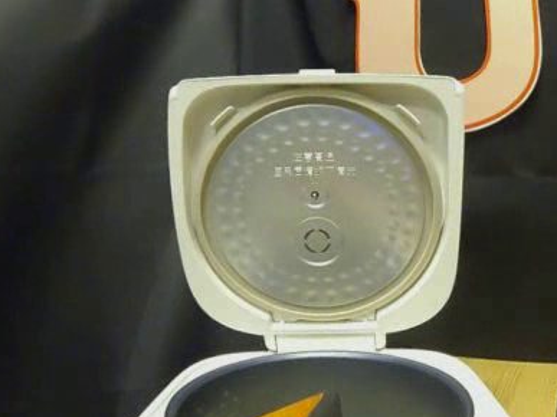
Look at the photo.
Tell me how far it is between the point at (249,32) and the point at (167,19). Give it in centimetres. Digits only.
18.7
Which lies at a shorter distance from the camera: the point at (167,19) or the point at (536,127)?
point at (536,127)
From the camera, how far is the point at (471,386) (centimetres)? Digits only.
28.6
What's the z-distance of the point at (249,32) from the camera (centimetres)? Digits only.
91.7
